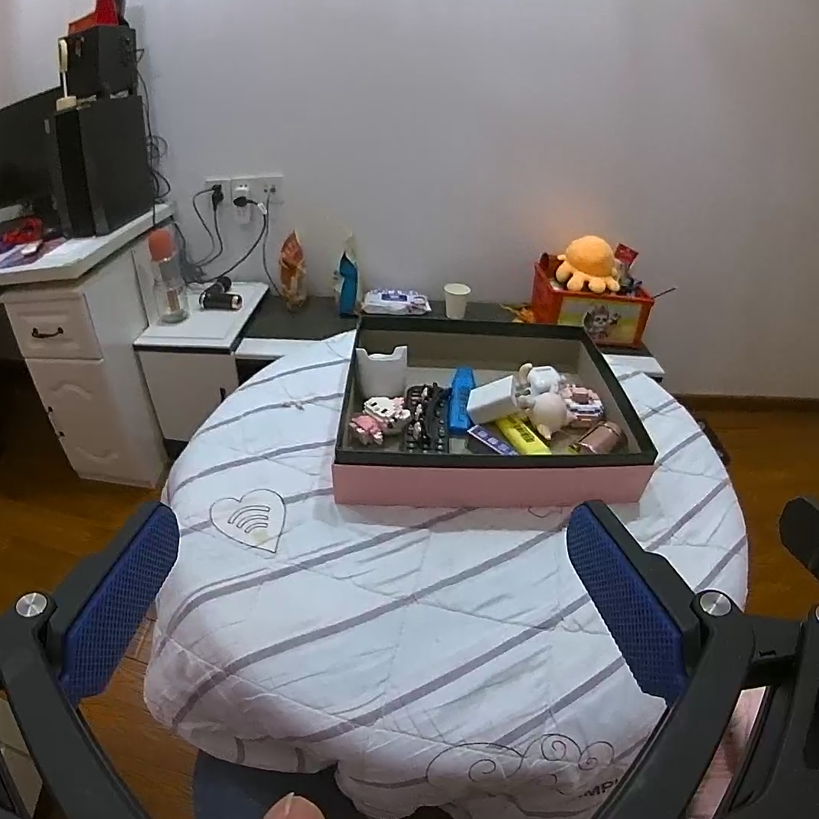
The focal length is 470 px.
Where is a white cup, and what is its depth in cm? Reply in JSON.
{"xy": [382, 367], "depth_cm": 48.1}
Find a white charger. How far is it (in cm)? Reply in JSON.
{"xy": [495, 401], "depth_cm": 44.6}
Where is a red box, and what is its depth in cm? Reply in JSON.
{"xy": [589, 300], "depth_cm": 116.8}
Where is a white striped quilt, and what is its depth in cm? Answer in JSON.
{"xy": [380, 615], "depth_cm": 29.7}
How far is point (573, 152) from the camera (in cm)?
117.8
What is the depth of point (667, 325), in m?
1.430
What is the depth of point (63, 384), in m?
1.083
